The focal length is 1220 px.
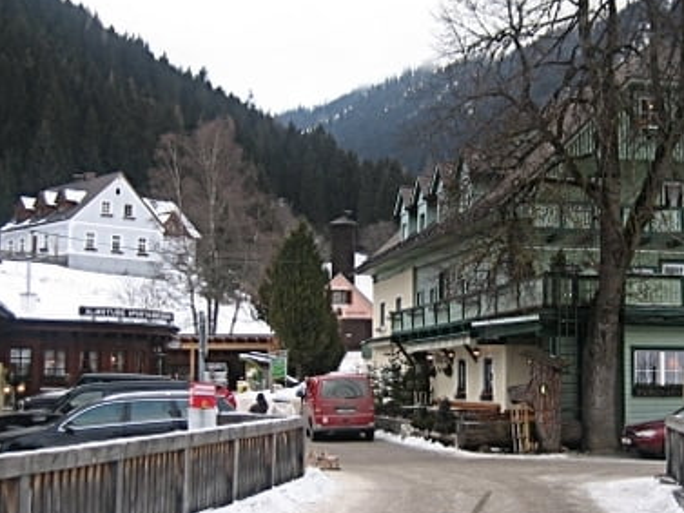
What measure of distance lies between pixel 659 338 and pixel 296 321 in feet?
95.7

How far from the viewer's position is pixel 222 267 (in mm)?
73310

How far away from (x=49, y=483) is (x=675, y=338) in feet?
92.8

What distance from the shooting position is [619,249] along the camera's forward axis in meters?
32.7

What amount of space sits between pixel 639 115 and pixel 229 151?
4758 centimetres

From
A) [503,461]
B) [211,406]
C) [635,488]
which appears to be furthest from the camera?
[503,461]

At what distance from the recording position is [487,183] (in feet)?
108

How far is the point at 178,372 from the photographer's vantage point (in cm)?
7494

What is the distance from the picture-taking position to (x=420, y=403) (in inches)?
1837

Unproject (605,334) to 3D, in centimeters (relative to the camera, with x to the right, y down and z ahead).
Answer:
(718, 214, 3282)

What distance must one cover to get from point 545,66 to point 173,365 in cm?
4666

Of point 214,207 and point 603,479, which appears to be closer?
point 603,479

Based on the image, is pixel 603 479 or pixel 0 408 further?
pixel 0 408

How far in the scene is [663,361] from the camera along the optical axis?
35.7 meters

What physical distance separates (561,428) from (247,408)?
45.7ft

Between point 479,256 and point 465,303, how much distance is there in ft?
31.5

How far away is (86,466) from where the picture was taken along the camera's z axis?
11.0 metres

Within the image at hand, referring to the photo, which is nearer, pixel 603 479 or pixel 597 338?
pixel 603 479

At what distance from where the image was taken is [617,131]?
1219 inches

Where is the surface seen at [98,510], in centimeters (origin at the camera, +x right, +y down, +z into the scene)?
(-221, 232, 1135)

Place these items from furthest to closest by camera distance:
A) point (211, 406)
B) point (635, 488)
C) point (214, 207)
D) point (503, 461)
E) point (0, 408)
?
1. point (214, 207)
2. point (0, 408)
3. point (503, 461)
4. point (635, 488)
5. point (211, 406)

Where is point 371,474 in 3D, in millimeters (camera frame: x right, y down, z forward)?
(599, 4451, 24963)

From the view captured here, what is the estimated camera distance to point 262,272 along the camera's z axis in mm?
79880
